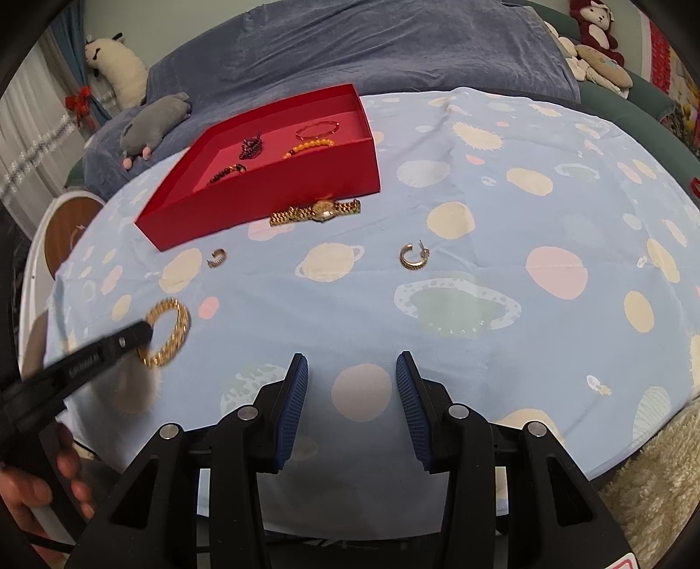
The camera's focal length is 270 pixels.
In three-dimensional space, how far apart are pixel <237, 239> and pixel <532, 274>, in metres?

0.227 m.

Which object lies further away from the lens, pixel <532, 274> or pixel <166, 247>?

Pixel <166, 247>.

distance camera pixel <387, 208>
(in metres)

0.198 m.

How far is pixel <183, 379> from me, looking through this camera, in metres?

0.150 m.

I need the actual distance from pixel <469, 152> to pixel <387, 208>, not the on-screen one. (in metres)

0.118 m.

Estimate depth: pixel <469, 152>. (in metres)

0.223 m.

